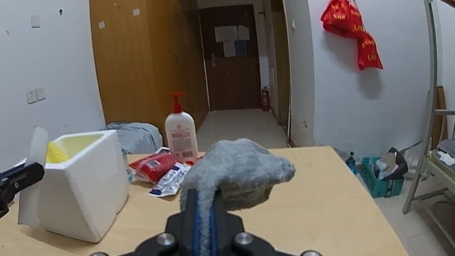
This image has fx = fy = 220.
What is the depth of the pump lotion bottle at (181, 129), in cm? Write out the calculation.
True span ≈ 8.5 cm
Edge pixels: (165, 132), (195, 127)
Span in the image = √((195 - 165)² + (132 - 127)²) = 30 px
Distance from the camera = focal length × true span / span in the image = 220 × 8.5 / 30 = 62.3 cm
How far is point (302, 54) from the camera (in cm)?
171.0
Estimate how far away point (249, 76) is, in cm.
407.4
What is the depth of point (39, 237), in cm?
34.5
